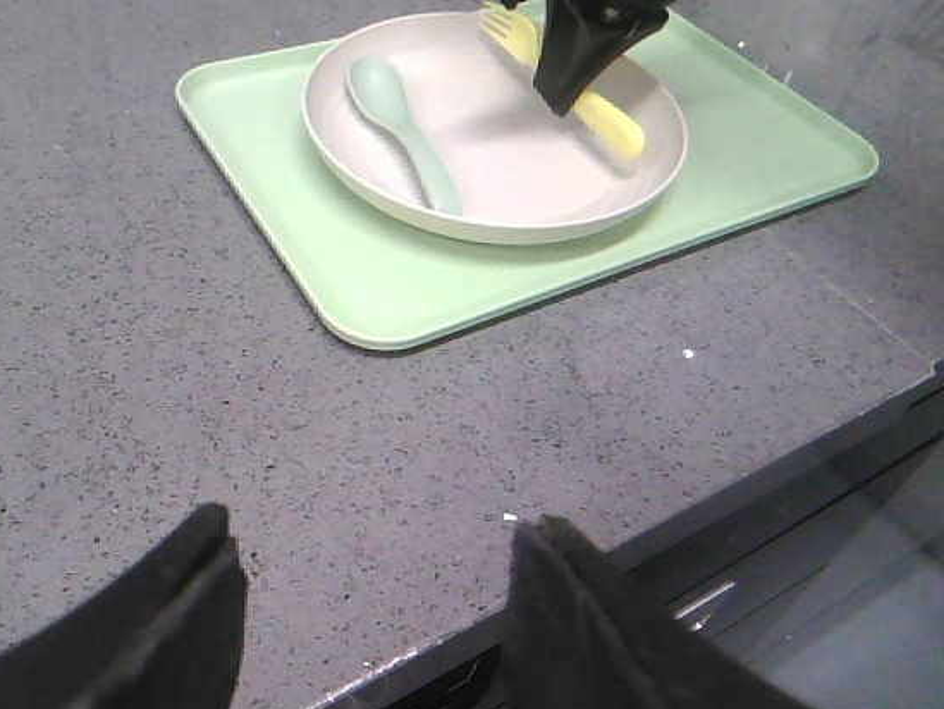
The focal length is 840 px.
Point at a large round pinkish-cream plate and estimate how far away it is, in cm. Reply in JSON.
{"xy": [537, 181], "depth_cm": 48.7}
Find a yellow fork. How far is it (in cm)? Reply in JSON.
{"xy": [514, 33], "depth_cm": 53.0}
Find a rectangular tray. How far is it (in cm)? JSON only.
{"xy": [391, 284], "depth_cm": 42.6}
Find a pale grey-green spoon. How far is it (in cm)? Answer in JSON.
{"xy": [377, 90], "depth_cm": 50.9}
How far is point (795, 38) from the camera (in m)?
0.630
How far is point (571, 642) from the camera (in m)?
0.096
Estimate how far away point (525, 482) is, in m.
0.355
